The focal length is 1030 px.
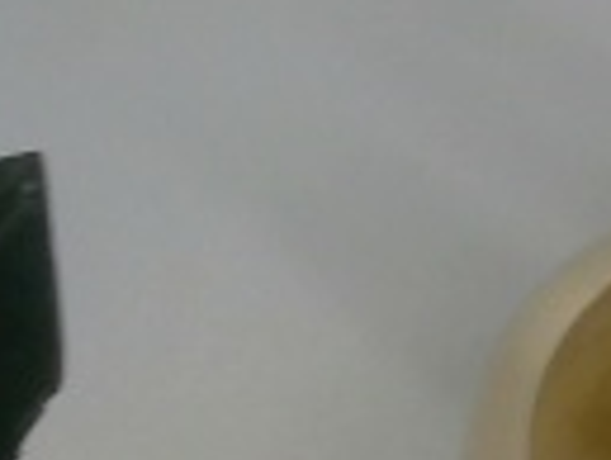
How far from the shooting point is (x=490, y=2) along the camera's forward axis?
339 millimetres

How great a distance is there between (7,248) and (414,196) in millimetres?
242

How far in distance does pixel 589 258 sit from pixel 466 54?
154 millimetres

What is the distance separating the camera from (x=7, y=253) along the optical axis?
0.265 ft

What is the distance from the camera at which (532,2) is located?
0.34 metres

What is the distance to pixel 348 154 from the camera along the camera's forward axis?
328 millimetres

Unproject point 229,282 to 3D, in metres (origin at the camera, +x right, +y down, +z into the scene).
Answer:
(-0.022, 0.015, 0.320)

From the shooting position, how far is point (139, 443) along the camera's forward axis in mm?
305

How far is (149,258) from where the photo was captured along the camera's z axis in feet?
1.08

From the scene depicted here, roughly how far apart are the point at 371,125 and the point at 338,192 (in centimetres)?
2.5

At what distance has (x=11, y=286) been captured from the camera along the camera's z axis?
0.08m

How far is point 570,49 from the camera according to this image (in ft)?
1.06

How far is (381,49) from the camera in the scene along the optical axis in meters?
0.34

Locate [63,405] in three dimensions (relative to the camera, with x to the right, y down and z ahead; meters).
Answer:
(-0.068, 0.050, 0.317)

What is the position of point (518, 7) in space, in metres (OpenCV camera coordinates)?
(0.072, -0.075, 0.335)
